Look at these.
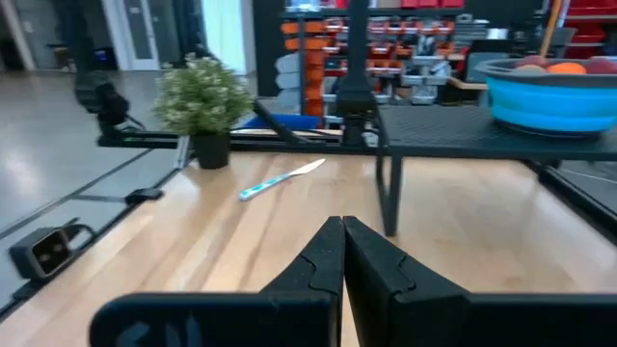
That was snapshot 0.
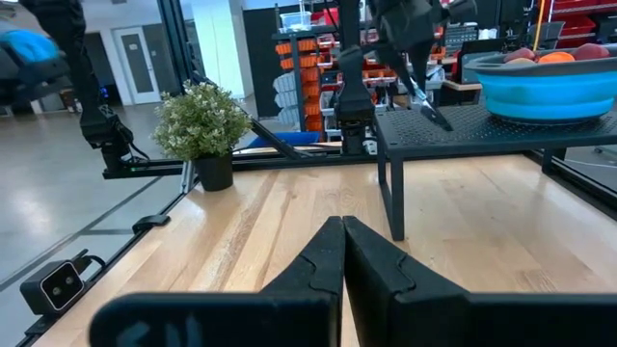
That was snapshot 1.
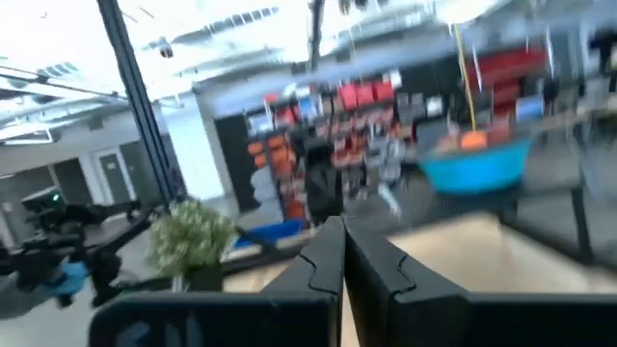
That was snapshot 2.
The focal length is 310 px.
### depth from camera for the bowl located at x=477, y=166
It's about 456mm away.

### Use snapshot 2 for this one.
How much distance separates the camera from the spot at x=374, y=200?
About 610mm from the camera.

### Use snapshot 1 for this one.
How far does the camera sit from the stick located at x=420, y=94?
Its depth is about 454mm.

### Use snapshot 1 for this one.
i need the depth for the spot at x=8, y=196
Somewhere near 3146mm.

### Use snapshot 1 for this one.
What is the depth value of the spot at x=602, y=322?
The depth is 34mm.

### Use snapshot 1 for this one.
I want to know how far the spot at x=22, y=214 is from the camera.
It's about 2697mm away.

